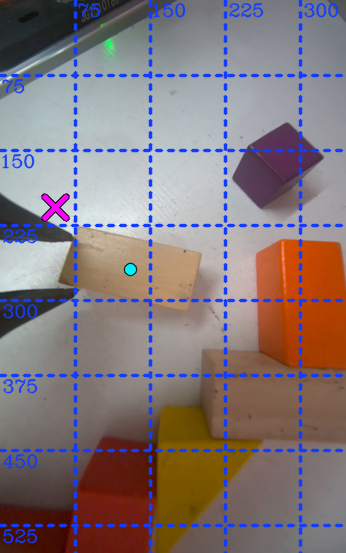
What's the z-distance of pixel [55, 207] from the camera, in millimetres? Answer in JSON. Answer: {"value_mm": 129}
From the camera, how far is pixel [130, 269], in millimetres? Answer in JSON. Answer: {"value_mm": 91}
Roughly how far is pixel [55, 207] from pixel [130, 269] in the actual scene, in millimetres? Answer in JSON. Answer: {"value_mm": 78}
